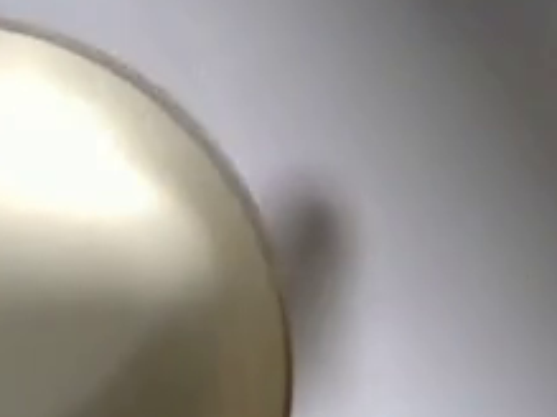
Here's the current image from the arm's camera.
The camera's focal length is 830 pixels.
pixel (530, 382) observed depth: 0.197 metres
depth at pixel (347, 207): 0.209 metres
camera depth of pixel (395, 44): 0.227 metres
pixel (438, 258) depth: 0.206 metres
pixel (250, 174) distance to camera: 0.210 metres
